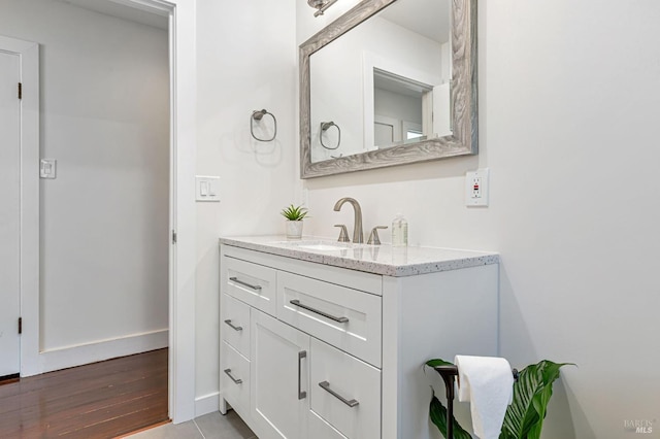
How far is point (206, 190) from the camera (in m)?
1.863
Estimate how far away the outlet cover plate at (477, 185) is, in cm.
121.6
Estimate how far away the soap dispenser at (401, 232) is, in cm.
143.3
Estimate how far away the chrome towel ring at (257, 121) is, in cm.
201.6
